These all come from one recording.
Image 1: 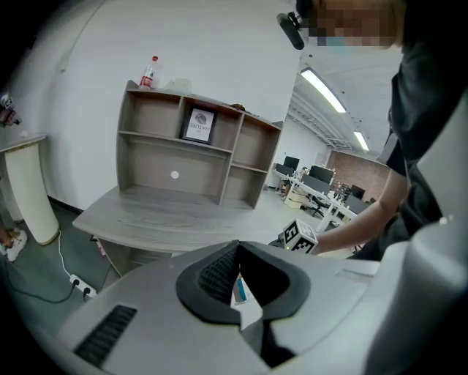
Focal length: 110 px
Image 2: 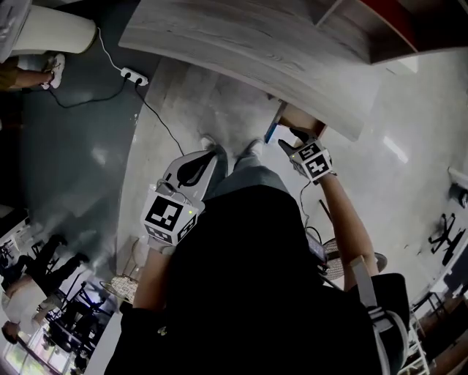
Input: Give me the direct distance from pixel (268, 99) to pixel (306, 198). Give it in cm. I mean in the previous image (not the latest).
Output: 351.7 cm
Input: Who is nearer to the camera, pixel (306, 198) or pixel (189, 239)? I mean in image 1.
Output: Pixel (189, 239)
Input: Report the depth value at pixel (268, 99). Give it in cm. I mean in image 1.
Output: 62.4 cm
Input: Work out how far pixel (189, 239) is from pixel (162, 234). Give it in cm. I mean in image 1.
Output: 11.2 cm
